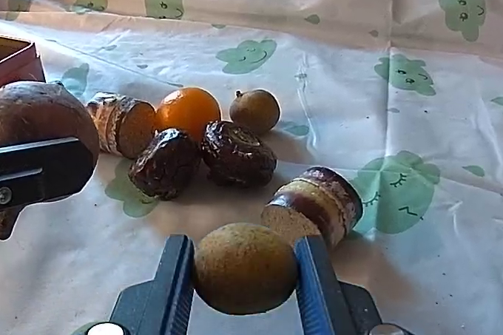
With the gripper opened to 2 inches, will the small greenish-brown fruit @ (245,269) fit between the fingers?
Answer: Yes
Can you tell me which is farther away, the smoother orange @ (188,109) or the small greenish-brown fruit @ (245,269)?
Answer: The smoother orange, it's more distant.
